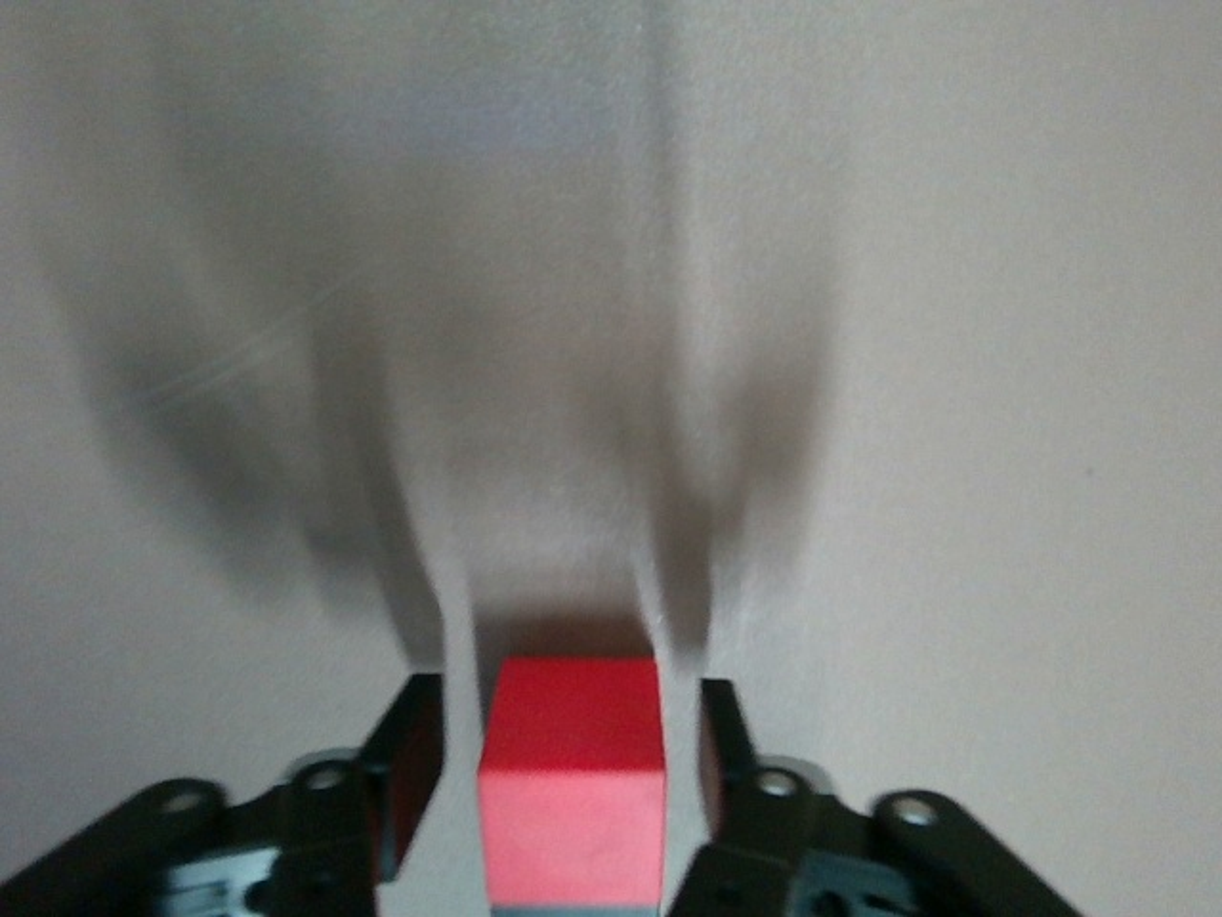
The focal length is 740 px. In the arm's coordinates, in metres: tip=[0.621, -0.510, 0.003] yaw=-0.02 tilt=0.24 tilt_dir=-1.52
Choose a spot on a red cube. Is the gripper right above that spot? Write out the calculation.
Red cube: at (575, 793)
Where the gripper would land: (570, 746)
Gap right in the picture ≈ 0.003 m
Gap up in the picture ≈ 0.017 m (measured parallel to the ground, though from here the point appears below the landing spot)
Picture right, in the arm's axes = (cos(yaw), sin(yaw)) = (cos(-0.02), sin(-0.02)) = (1.000, -0.020)
Picture up, in the arm's axes = (-sin(yaw), cos(yaw)) = (0.020, 1.000)
Move = gap right × picture right + gap up × picture up = 0.003 × (1.000, -0.020) + 0.017 × (0.020, 1.000) = (0.003, 0.017) m
Goal = tip + move = (0.621, -0.510) + (0.003, 0.017) = (0.624, -0.493) m
Distance to move = √(0.003² + 0.017²) = 0.017 m
Lined up (within 0.02 m)? 0.017 < 0.02, so yes
